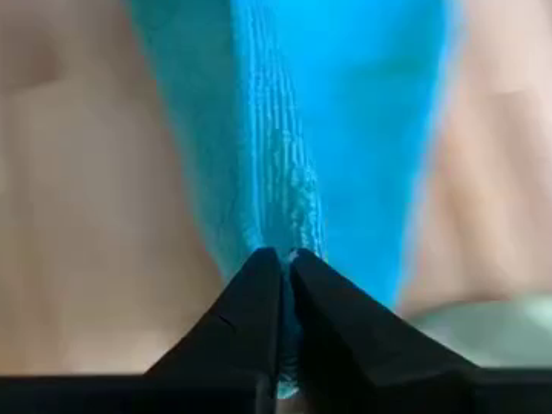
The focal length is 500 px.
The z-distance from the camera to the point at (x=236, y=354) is 6.3 cm.
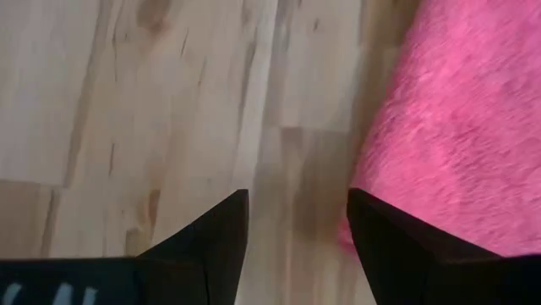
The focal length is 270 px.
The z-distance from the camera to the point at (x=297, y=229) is 13.1 cm.
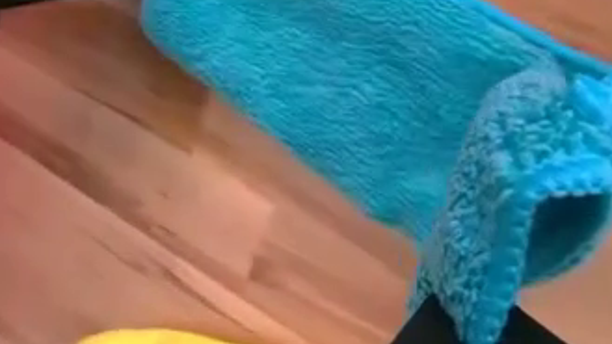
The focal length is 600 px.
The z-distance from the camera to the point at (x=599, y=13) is 18.4 cm.
